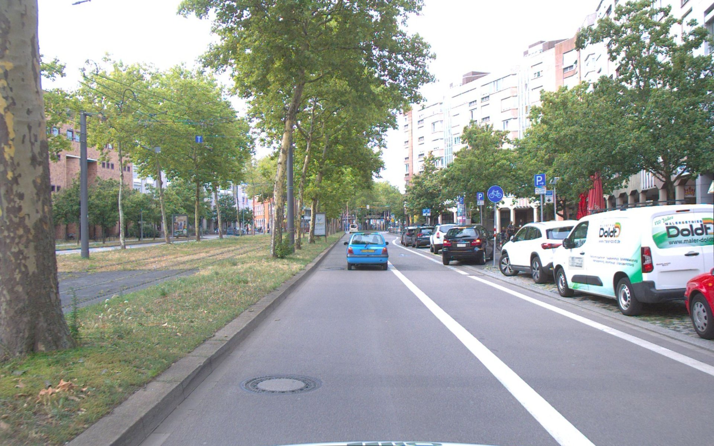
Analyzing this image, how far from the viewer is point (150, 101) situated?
145 feet

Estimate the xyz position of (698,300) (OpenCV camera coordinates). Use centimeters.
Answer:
(479, 111, 857)

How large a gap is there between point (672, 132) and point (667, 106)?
0.89 meters

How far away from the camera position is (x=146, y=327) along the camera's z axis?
309 inches

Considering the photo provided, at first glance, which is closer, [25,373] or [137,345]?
[25,373]

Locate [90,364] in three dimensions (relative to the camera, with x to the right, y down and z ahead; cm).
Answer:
(-251, 127, 554)

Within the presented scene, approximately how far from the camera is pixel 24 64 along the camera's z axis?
221 inches

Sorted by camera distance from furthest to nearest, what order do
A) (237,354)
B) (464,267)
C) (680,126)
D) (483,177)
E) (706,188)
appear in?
(483,177), (706,188), (464,267), (680,126), (237,354)

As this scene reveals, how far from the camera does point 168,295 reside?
12.1m

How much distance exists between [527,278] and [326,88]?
1889cm

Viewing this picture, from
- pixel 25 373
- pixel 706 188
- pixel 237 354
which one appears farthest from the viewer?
pixel 706 188

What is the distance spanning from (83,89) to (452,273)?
29.4 metres

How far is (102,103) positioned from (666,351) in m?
37.2

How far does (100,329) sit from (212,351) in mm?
1991

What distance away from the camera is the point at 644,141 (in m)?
19.4

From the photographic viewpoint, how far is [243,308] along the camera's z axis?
9.79 metres

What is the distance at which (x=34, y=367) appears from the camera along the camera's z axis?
17.7 ft

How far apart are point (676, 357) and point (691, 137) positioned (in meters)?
14.7

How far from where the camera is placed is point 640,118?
68.9 ft

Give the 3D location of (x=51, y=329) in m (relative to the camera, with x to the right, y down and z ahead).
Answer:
(-2.98, 1.00, 5.76)

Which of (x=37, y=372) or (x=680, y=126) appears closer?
(x=37, y=372)

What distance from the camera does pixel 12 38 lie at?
5489mm

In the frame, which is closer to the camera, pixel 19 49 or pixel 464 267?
pixel 19 49
